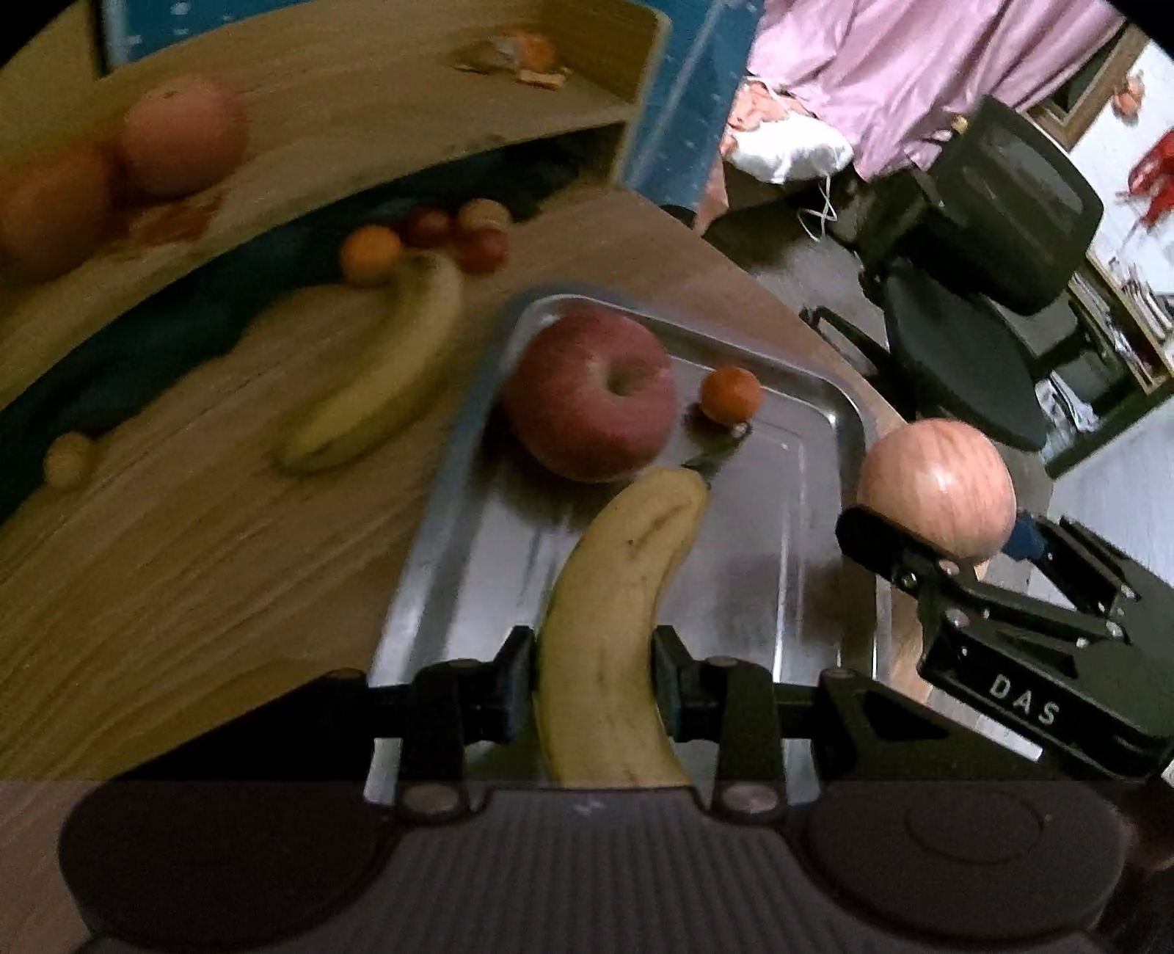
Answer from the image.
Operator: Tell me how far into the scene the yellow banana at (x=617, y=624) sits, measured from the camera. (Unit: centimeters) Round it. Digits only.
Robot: 14
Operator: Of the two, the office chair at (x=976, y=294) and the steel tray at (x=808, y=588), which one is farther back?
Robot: office chair
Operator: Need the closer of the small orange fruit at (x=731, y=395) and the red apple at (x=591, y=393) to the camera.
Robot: red apple
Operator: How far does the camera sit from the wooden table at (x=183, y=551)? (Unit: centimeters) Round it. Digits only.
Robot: 18
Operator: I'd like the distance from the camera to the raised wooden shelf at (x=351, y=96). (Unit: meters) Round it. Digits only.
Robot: 0.23
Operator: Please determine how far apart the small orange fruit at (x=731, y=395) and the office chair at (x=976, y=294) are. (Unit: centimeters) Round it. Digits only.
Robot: 138
